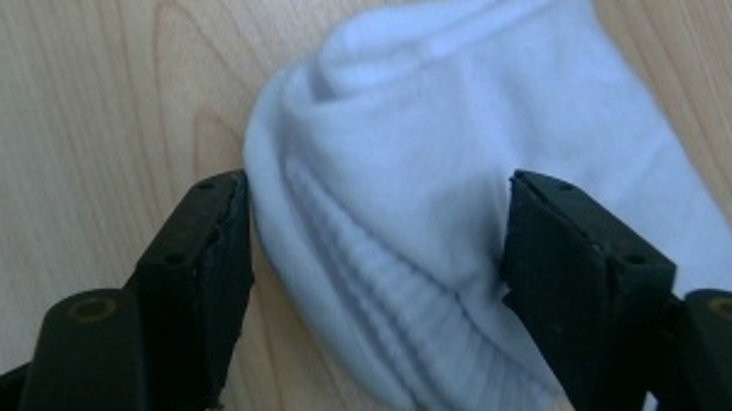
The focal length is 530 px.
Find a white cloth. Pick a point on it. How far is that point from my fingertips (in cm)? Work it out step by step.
Where the fingertips would meet: at (376, 216), depth ≈ 11.2 cm
White cloth: at (459, 89), depth ≈ 9.6 cm
Ahead = object depth - fingertip depth = 9.6 - 11.2 = -1.6 cm
Right of the fingertips ≈ 1.4 cm
Down from the fingertips ≈ -2.4 cm
Straight-line distance = sqrt(ahead^2 + right^2 + down^2) = sqrt((-1.6)^2 + 1.4^2 + (-2.4)^2) = 3.2 cm
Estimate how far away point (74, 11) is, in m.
0.123
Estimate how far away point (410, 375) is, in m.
0.096
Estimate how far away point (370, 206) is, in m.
0.093
